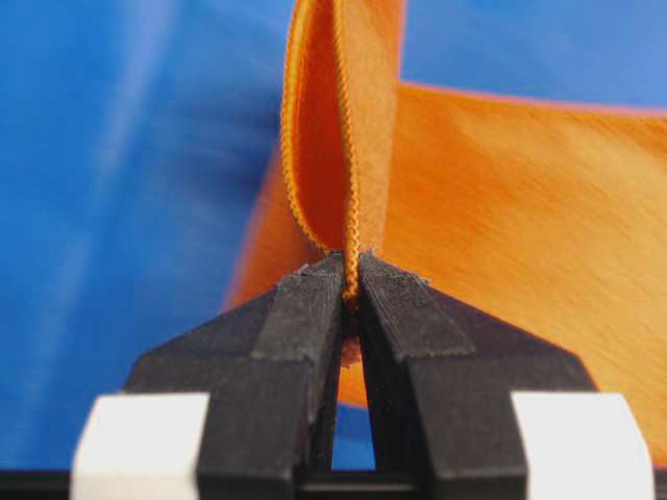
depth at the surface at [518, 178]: 10.5 in
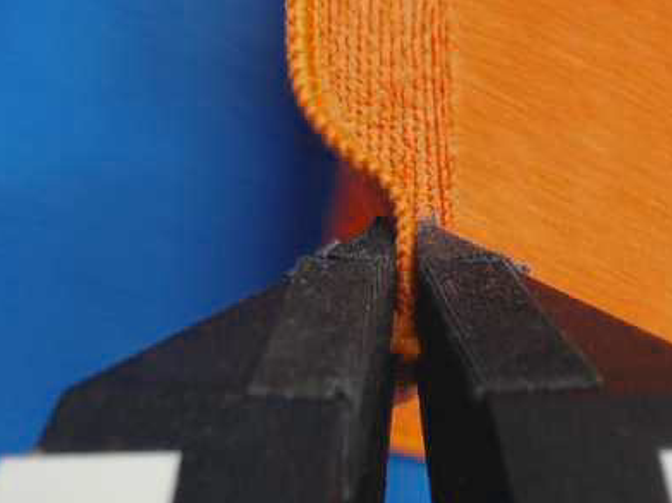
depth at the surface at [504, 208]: 8.5 in
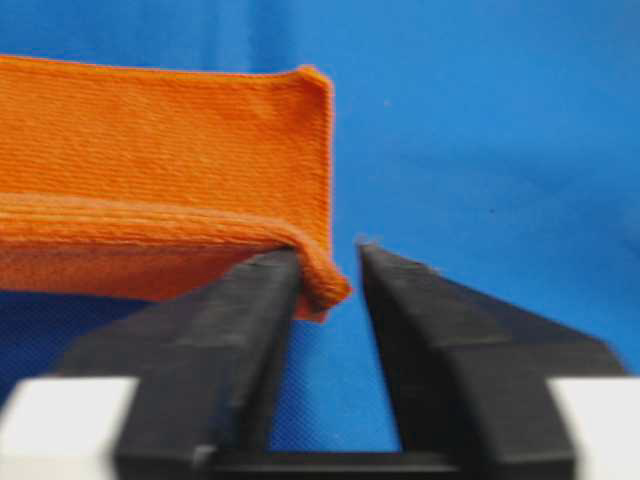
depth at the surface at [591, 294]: 9.8 in
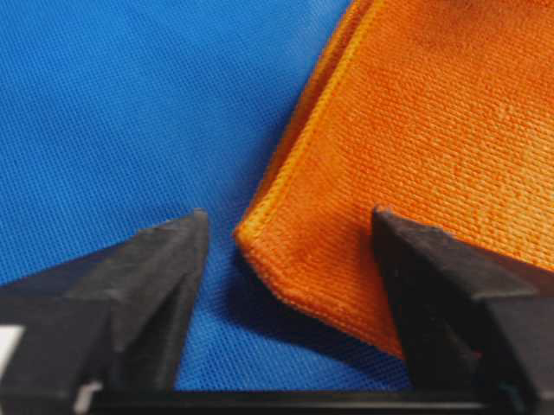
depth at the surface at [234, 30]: 7.7 in
